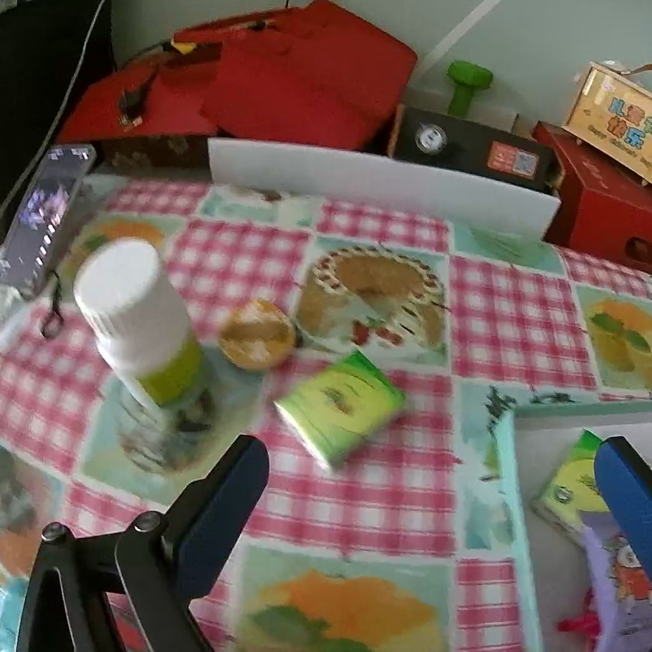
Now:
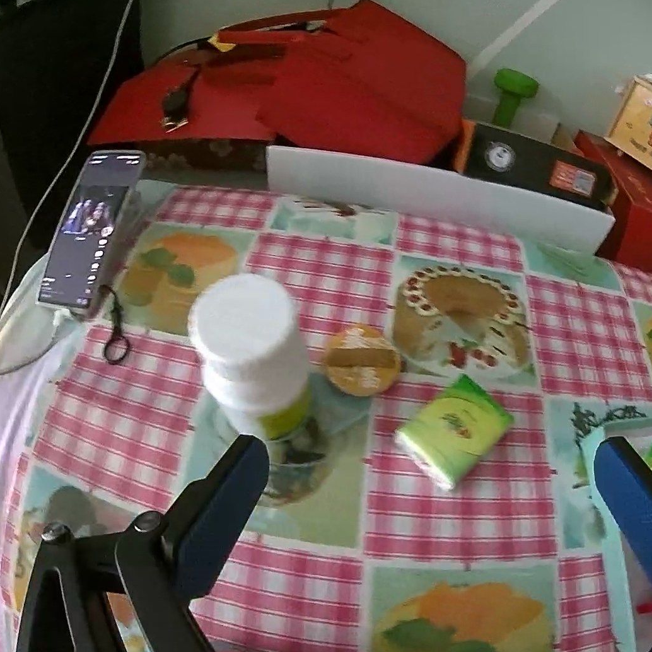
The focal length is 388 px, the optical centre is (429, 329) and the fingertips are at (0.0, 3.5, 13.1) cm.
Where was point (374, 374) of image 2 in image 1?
[264, 347]
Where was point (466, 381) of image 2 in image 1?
[358, 356]
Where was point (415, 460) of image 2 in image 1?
[296, 436]
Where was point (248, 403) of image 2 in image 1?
[125, 362]
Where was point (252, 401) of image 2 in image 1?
[128, 360]
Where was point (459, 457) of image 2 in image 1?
[338, 434]
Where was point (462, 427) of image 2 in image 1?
[343, 403]
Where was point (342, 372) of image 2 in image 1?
[234, 345]
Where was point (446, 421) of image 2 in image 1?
[325, 395]
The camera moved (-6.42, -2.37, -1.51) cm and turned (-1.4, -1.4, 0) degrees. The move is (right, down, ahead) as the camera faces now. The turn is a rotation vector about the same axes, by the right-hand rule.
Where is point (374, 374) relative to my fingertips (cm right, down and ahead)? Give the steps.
In image 1: (264, 347)
Lens distortion: too large to triangulate
Estimated depth ≈ 25.2 cm
Right of the camera = (x - centre x) · depth / focal length = (374 - 429) · 25.2 / 388 = -3.6 cm
Down from the camera = (y - centre y) · depth / focal length = (374 - 329) · 25.2 / 388 = 2.9 cm
Offset = (right, down, depth) - fingertips = (-3.6, 2.9, 25.2) - (0.0, 3.5, 13.1) = (-3.6, -0.6, 12.1) cm
If I closed now, would that point be between the fingertips? no
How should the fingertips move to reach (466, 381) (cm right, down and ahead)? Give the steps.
In image 1: (358, 356)
Lens distortion: small
With the camera's turn undone = (358, 356) rotated by (1.4, 1.4, 0) degrees = (368, 346)
Shift in x = 368 - 466 = -98 px
Pixels from centre = 368 - 429 = -61 px
Depth = (focal length · move right - pixels from centre · move ahead) / shift = (388 · (-6.42) - (-61) · (-1.51)) / (-98) = (-2490.96 - 92.11) / (-98) = -2583.07 / (-98) = 26.4 cm
Right of the camera = (x - centre x) · depth / focal length = (466 - 429) · 26.4 / 388 = 2.5 cm
Down from the camera = (y - centre y) · depth / focal length = (381 - 329) · 26.4 / 388 = 3.5 cm
Offset = (right, down, depth) - fingertips = (2.5, 3.5, 26.4) - (0.0, 3.5, 13.1) = (2.5, 0.0, 13.3) cm
If I closed now, would that point be between the fingertips? no
